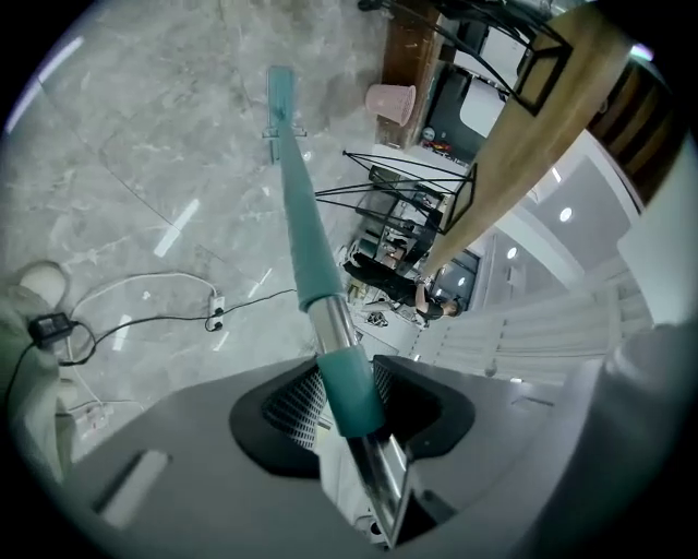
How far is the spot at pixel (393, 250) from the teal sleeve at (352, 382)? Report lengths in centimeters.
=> ~218.0 centimeters
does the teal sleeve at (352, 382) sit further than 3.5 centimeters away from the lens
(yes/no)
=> Yes
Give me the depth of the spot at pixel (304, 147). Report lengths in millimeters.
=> ~592 millimeters
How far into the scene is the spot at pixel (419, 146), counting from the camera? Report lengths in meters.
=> ~1.131 meters
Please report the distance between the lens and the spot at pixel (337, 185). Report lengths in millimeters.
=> ~1027 millimeters
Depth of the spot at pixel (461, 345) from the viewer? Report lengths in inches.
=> ~112.2 inches
